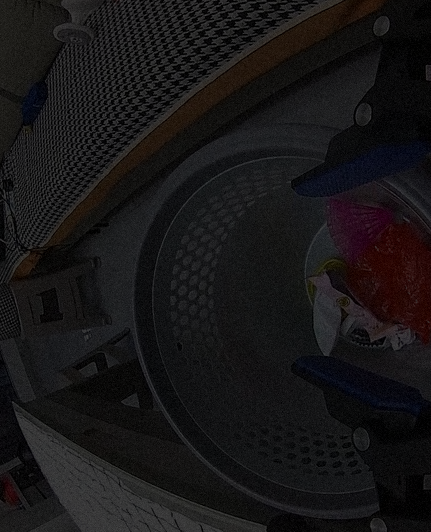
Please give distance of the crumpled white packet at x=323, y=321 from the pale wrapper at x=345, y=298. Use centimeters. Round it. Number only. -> 5
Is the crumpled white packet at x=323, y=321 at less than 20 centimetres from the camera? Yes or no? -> no
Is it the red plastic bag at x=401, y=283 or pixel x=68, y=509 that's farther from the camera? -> pixel x=68, y=509
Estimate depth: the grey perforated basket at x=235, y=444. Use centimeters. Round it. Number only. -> 25
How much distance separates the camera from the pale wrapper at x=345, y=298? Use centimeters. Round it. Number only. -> 32
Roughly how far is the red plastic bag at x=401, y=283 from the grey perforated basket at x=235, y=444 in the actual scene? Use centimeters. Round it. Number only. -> 22
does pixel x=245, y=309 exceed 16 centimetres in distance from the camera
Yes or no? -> yes
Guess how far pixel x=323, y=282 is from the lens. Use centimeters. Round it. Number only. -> 32
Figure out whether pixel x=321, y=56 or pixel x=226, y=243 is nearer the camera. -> pixel x=226, y=243
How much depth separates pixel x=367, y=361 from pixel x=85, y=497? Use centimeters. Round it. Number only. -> 13
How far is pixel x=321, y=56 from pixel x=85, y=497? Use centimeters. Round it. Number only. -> 109
